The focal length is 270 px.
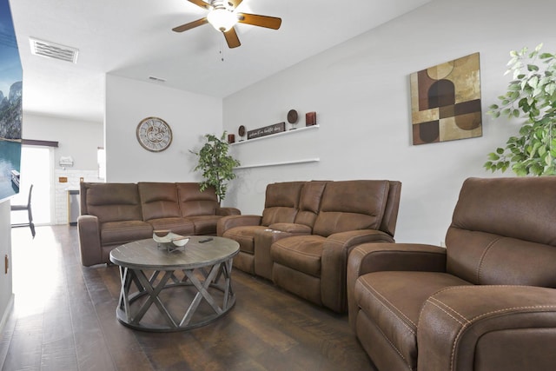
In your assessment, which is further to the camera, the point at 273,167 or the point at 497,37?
the point at 273,167

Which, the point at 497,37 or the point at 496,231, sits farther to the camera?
the point at 497,37

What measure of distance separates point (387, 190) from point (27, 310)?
122 inches

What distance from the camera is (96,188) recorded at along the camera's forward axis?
3721 millimetres

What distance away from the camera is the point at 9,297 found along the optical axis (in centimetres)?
213

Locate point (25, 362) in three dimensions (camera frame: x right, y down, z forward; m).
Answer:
(-1.39, 0.98, 1.48)

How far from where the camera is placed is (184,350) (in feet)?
5.13

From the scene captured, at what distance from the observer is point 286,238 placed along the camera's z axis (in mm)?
2557

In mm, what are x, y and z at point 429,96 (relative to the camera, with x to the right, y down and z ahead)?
(1439, -850, 2539)

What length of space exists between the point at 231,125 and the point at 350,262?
419 centimetres

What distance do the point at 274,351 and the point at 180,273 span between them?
1.76 meters

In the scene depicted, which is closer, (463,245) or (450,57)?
(463,245)

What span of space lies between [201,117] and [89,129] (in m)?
4.20

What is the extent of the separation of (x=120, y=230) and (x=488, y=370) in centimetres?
362

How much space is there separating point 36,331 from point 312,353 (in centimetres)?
184

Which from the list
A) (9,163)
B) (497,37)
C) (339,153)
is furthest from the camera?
(339,153)

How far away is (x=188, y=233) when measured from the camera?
3756 millimetres

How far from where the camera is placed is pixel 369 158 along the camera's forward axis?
3.04m

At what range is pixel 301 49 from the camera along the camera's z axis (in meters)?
3.49

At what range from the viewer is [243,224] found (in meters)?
3.39

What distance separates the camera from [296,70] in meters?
3.90

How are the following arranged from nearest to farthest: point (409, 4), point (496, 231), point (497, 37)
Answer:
point (496, 231) < point (497, 37) < point (409, 4)

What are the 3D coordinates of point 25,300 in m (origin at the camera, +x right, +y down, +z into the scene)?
(-2.17, 0.98, 2.29)
